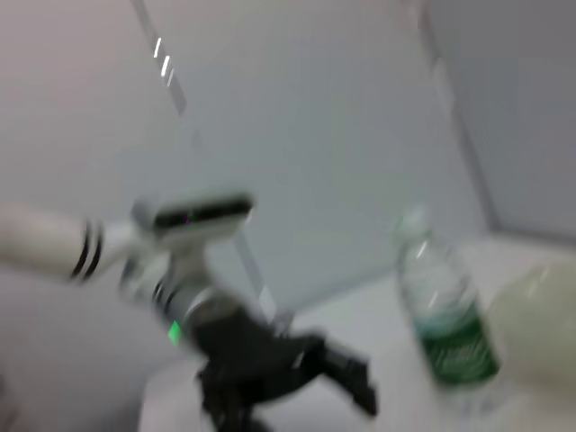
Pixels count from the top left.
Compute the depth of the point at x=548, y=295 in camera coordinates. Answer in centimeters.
53.3 cm
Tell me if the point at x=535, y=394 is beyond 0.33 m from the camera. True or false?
True
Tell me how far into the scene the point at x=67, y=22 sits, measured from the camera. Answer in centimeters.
77.3 cm
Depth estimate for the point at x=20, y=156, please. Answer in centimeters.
77.6 cm
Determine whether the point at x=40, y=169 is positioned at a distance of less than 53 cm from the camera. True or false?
False
